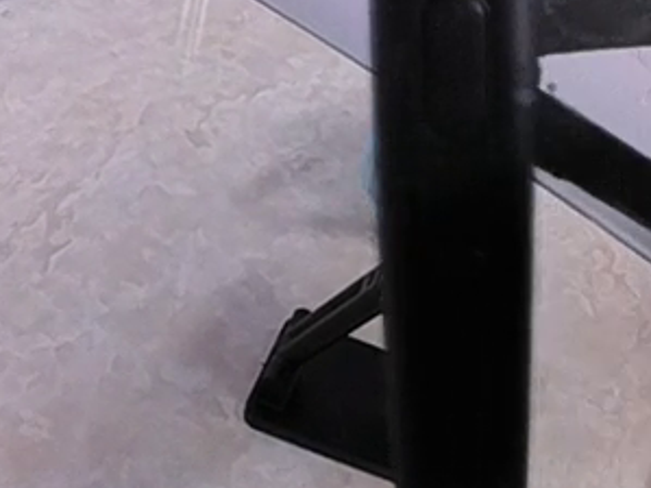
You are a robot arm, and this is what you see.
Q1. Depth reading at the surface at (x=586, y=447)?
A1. approx. 39.0 centimetres

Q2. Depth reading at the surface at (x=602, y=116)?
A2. approx. 58.8 centimetres

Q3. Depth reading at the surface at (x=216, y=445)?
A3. approx. 34.7 centimetres

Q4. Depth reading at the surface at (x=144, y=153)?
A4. approx. 48.2 centimetres

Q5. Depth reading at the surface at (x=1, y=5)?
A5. approx. 57.2 centimetres

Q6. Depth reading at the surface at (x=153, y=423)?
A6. approx. 34.7 centimetres

